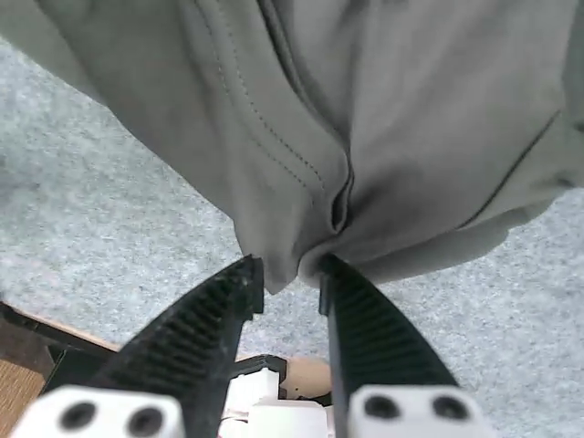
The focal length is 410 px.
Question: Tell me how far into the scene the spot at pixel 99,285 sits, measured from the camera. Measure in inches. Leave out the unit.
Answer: 7.9

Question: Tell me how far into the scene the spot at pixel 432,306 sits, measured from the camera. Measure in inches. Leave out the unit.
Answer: 7.9

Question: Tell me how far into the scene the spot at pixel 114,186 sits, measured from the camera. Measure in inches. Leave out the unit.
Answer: 6.7

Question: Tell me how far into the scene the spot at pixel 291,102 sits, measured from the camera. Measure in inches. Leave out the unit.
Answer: 5.2

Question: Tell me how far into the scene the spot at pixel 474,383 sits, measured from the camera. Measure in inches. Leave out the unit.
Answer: 9.1

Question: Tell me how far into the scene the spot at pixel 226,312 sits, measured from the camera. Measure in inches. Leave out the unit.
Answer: 4.2

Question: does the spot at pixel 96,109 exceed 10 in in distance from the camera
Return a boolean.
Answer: false

